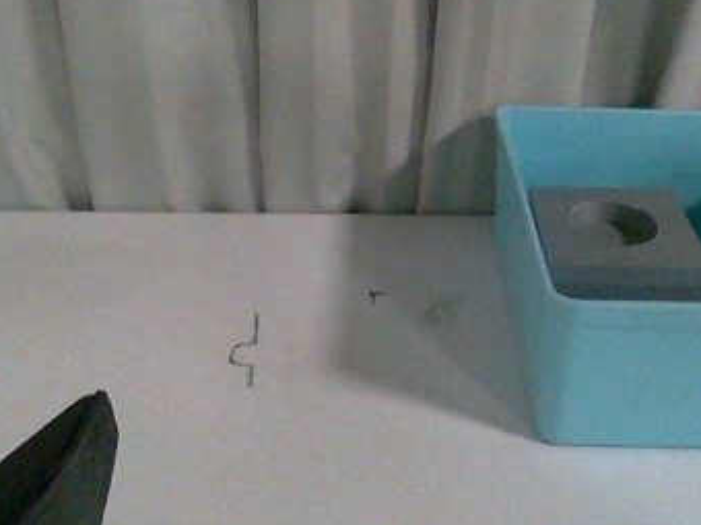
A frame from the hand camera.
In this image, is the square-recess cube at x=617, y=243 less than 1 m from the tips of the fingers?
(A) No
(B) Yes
(B)
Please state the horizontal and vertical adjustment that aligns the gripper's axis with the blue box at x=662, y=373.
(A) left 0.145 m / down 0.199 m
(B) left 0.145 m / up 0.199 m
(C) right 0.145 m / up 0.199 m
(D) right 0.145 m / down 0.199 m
(D)
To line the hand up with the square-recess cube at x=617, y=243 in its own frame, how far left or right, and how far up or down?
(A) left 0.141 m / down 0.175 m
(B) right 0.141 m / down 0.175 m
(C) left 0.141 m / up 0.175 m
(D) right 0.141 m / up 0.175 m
(B)
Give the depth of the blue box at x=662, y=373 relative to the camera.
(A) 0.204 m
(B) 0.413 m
(B)
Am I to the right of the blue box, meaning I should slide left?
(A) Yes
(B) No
(B)
